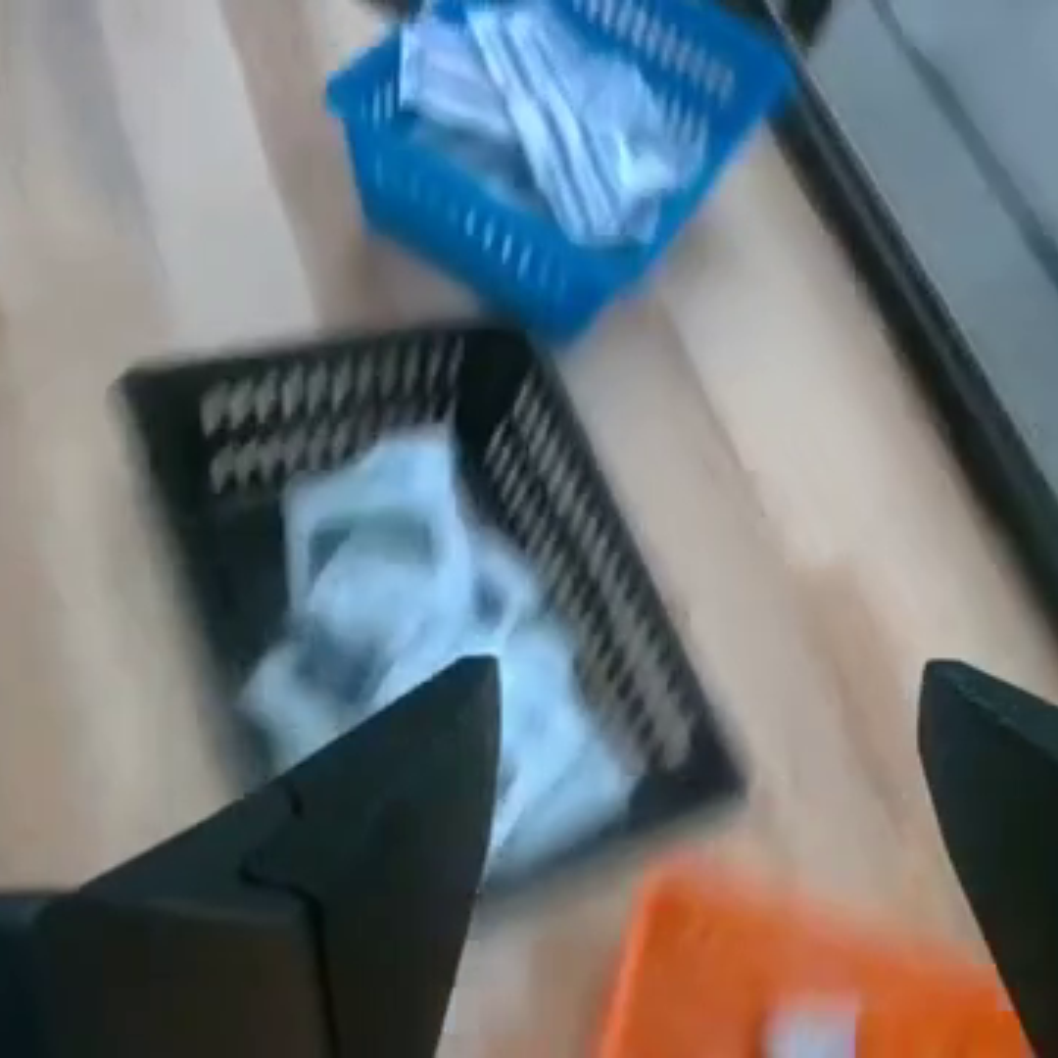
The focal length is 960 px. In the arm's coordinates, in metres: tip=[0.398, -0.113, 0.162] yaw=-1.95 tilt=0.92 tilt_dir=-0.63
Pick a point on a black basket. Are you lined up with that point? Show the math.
Black basket: pixel (263, 415)
Where the gripper would land, going straight down: (463, 911)
Gap right in the image ≈ -0.070 m
Gap up in the image ≈ 0.117 m
Image right, in the arm's axes = (cos(yaw), sin(yaw)) = (cos(-1.95), sin(-1.95)) = (-0.370, -0.929)
Image up, in the arm's axes = (-sin(yaw), cos(yaw)) = (0.929, -0.370)
Move = gap right * image right + gap up * image up = -0.070 * (-0.370, -0.929) + 0.117 * (0.929, -0.370) = (0.135, 0.022) m
Goal = tip + move = (0.398, -0.113) + (0.135, 0.022) = (0.533, -0.091) m
Distance to move = sqrt(0.135^2 + 0.022^2) = 0.137 m
Lined up (within 0.02 m)? 0.137 >= 0.02, so no
